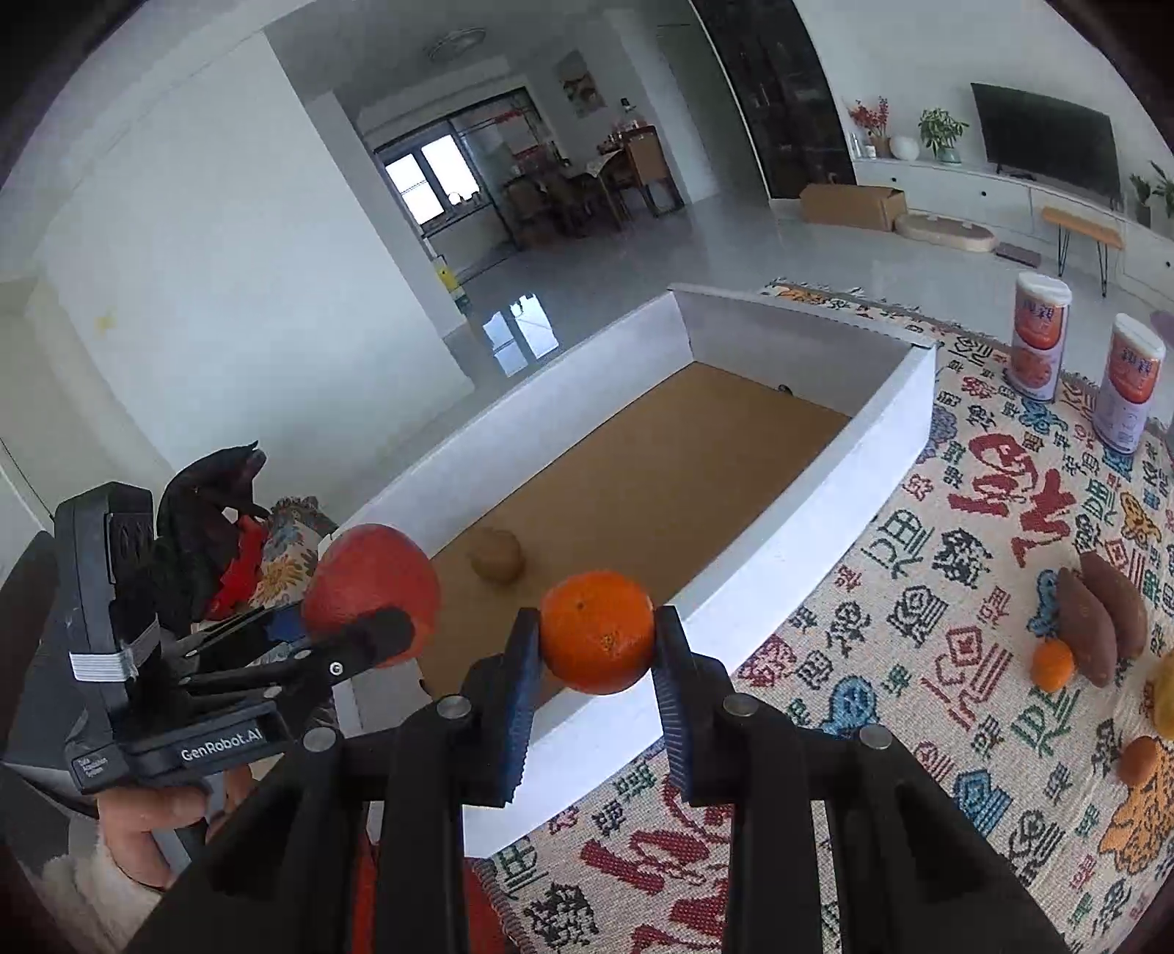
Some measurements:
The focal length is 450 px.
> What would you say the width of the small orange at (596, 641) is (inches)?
1.1 inches.
